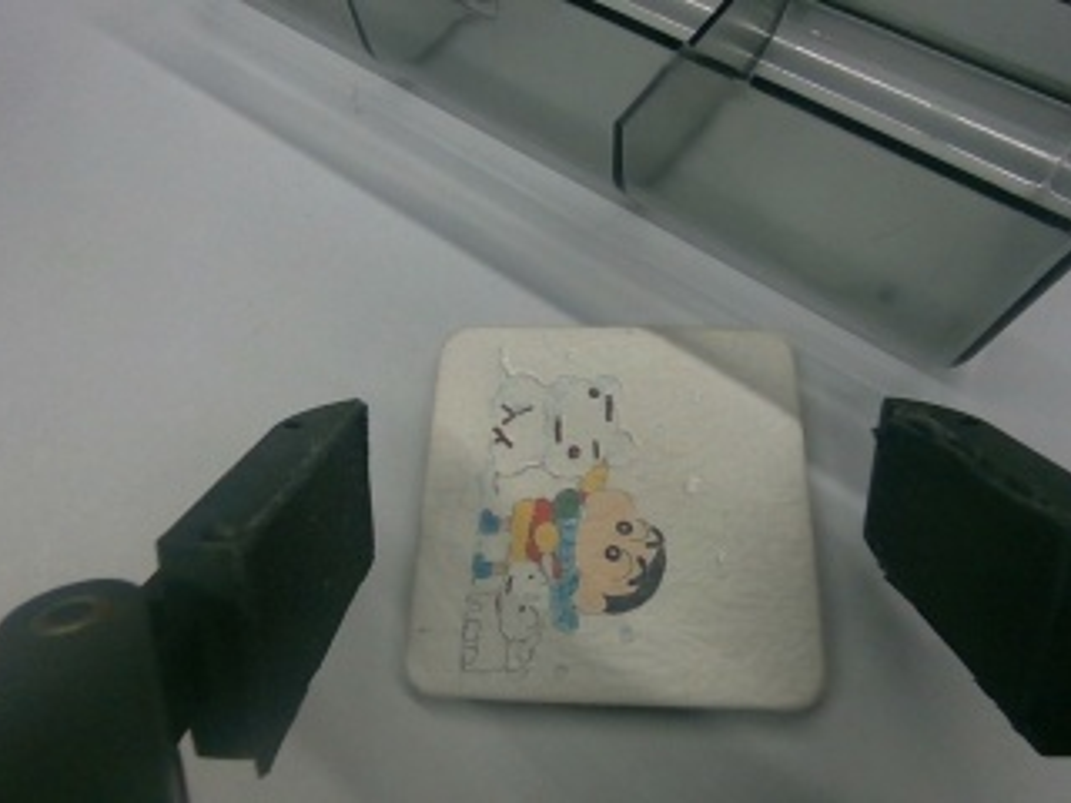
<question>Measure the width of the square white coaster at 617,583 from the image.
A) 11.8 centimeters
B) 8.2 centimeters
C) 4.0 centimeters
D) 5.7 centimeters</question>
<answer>D)</answer>
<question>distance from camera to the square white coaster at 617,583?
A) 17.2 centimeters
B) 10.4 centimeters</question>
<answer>B)</answer>
